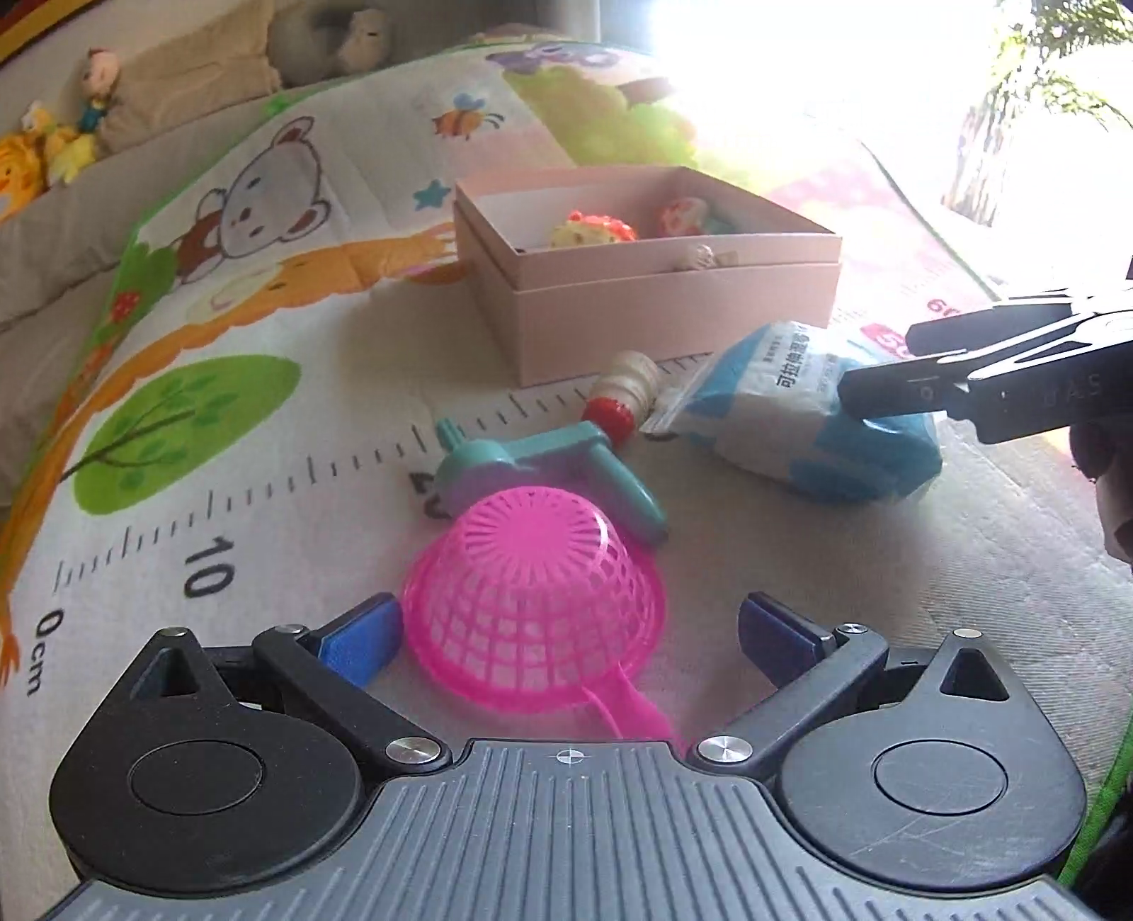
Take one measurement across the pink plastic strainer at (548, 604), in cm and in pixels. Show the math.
True size ≈ 6.1 cm
Endpoints: (527, 715), (571, 492)
Apparent size = √((571 - 527)² + (715 - 492)²) = 227 px
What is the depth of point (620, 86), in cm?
51.2
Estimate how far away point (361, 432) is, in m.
0.233
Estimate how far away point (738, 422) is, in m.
0.196
